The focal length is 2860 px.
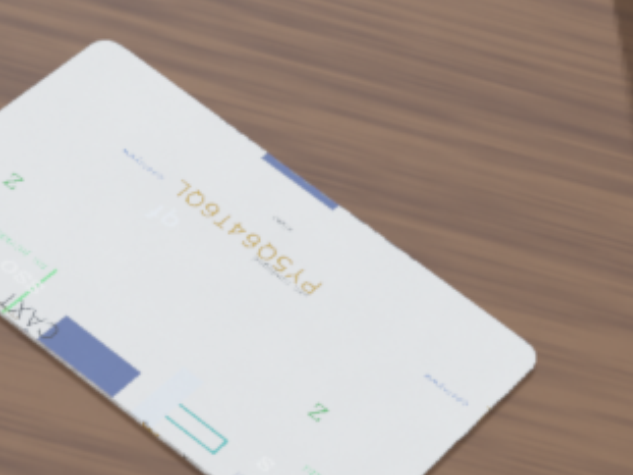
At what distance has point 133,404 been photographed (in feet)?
1.313

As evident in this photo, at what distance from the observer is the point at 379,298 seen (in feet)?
1.390

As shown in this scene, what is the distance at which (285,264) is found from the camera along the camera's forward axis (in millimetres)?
424

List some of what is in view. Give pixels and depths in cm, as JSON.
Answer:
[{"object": "card", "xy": [210, 294], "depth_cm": 41.7}]

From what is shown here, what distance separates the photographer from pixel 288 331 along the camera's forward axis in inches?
16.36

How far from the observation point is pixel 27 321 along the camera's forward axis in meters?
0.406

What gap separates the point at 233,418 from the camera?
403 mm
